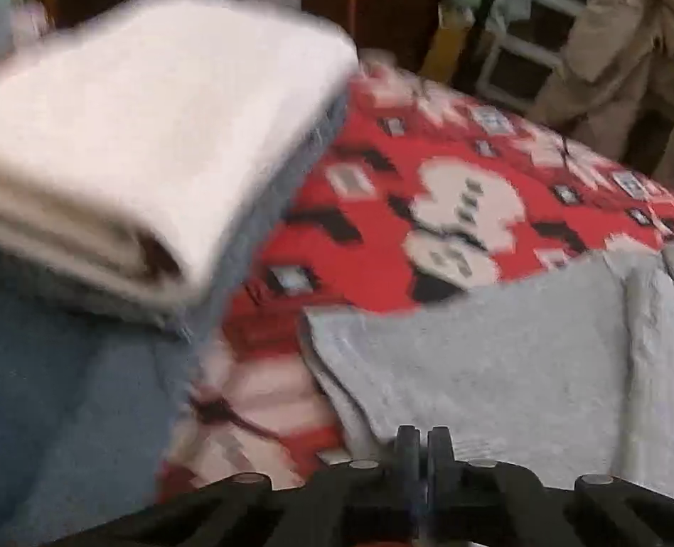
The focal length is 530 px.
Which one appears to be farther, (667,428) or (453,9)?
(453,9)

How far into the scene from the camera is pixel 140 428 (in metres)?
0.148

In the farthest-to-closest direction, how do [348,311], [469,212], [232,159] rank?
[469,212] > [348,311] > [232,159]

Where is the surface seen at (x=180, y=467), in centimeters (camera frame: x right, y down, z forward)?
(-5.4, 6.3, 16.3)

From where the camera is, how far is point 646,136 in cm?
105.9

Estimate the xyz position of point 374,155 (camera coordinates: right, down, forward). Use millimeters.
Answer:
(22, -74, 329)

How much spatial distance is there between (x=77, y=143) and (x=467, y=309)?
17.9 cm

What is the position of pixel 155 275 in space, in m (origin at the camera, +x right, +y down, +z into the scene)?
(-0.058, 0.000, 0.163)

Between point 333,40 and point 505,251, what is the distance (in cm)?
15.9

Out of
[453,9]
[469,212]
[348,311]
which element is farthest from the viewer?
[453,9]

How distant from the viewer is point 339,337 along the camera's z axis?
0.209m

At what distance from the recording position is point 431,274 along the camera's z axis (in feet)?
0.838

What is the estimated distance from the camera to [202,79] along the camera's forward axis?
8.54 inches

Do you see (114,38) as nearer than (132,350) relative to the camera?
No

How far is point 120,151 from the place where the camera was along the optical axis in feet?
0.554

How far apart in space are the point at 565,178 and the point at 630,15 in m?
0.769

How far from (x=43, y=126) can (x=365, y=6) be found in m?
1.634

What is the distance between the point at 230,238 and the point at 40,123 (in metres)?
0.090

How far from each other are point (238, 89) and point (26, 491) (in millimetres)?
173

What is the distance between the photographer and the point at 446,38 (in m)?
1.519

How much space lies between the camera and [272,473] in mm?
168

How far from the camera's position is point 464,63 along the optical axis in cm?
147.4

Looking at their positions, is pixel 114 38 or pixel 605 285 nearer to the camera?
pixel 114 38
